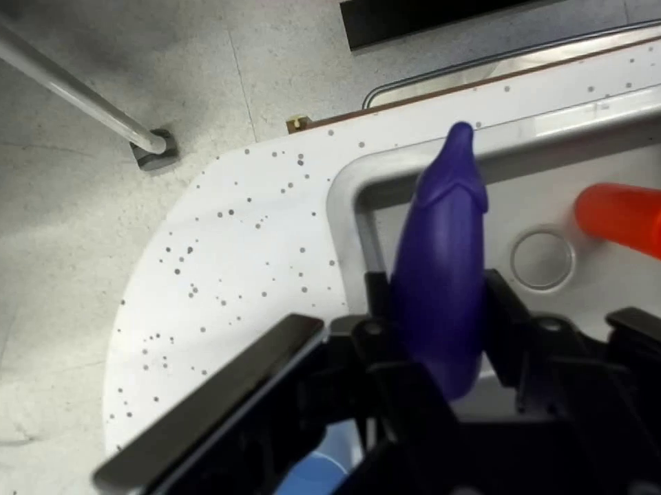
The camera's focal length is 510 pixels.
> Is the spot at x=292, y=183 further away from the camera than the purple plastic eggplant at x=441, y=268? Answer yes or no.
Yes
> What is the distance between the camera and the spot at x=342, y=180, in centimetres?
About 26.0 centimetres from the camera.
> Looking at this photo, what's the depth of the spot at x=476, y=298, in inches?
Its depth is about 5.7 inches.
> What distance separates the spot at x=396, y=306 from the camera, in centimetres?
It's about 15.1 centimetres away.
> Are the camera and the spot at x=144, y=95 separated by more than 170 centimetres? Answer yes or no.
No
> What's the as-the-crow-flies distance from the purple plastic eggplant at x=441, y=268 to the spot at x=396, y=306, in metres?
About 0.018 metres.
